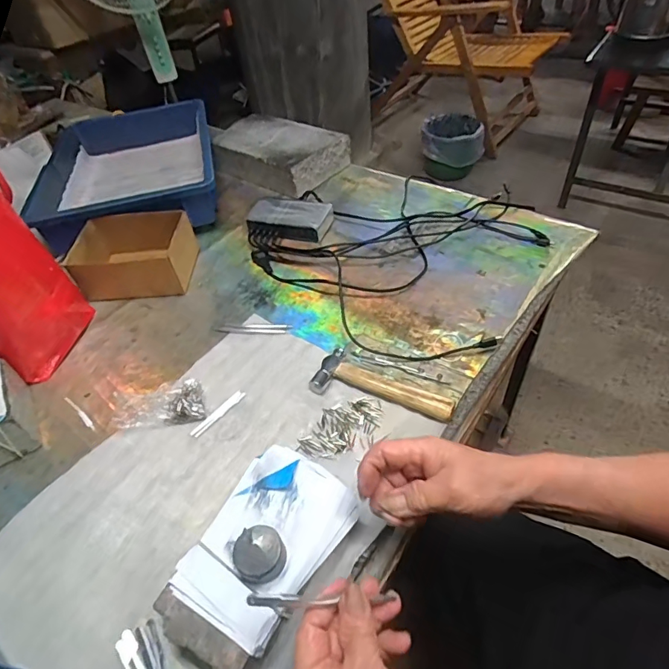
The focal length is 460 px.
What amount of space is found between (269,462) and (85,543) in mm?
189

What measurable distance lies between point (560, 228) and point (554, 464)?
447 millimetres

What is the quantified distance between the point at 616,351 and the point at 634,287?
26.7 centimetres

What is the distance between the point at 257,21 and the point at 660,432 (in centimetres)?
149.2

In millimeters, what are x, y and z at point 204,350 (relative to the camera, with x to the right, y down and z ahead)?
(-166, 21, 579)

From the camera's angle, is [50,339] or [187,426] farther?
[50,339]

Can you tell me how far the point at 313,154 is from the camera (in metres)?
0.785

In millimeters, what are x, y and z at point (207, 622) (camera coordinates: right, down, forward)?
(-94, 214, 337)

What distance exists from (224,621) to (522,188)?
1726mm

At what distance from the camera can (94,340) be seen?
0.605m

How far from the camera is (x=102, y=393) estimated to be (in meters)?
0.539

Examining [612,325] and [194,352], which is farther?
[612,325]

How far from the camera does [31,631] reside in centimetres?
37.4

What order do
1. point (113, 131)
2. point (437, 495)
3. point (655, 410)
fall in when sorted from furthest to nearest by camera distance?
point (655, 410) > point (113, 131) > point (437, 495)

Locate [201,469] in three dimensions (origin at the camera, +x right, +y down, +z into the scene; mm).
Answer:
(-137, 138, 467)

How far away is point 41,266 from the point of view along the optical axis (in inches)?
21.28

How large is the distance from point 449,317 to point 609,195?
1.230m

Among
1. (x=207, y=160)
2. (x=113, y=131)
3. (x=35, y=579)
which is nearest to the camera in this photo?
(x=35, y=579)

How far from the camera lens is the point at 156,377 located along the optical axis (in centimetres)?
54.3

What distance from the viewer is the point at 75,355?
593 millimetres

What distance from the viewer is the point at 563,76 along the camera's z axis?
6.585 ft

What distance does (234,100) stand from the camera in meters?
1.952
